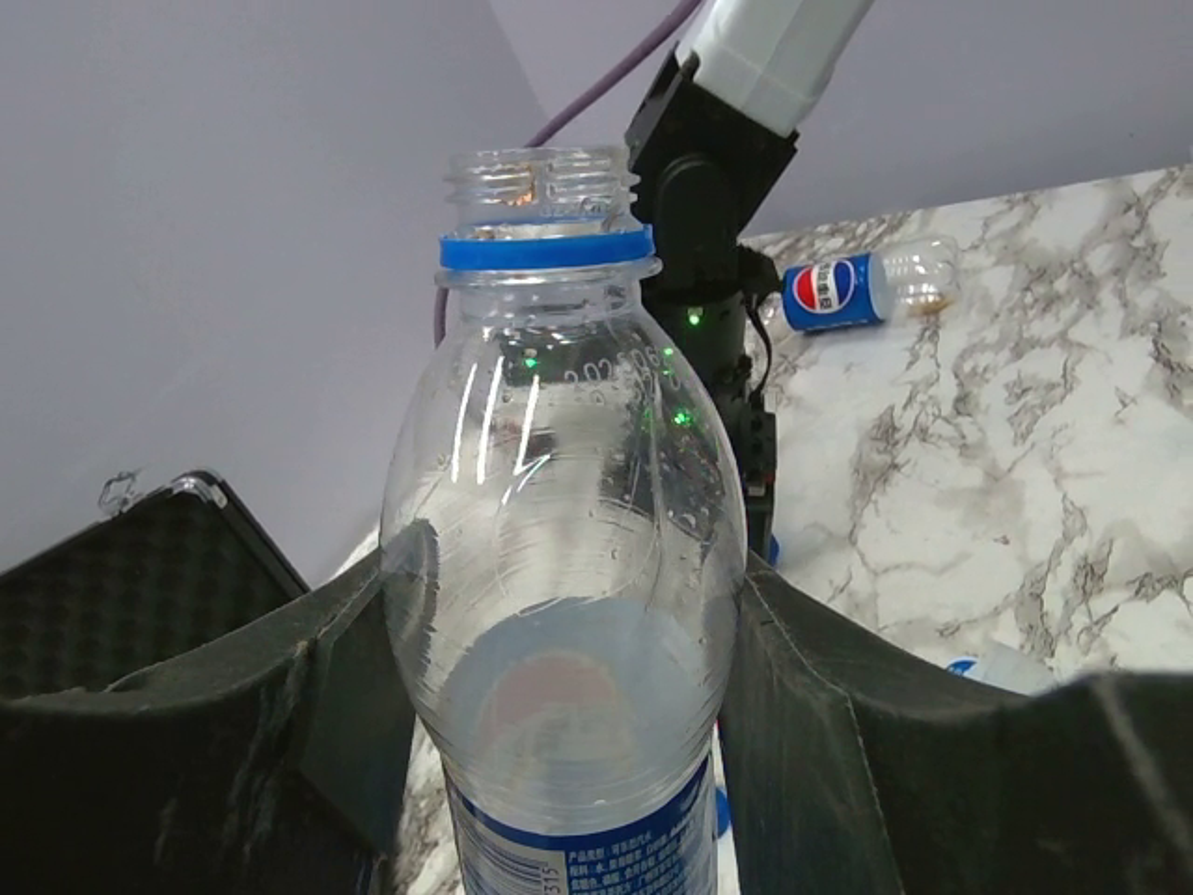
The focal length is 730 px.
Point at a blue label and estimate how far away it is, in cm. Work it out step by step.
Position in the image: (826, 297)
Endpoints: (783, 304), (869, 288)
Size in the image = √((869 − 783)² + (304 − 288)²) = 87 px
Actual size ≈ 7.2 cm
Distance from the camera = focal length × actual size / size in the image = 730 × 7.2 / 87 = 60.4 cm
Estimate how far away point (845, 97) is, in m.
0.742
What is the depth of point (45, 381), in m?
0.572
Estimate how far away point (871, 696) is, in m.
0.069
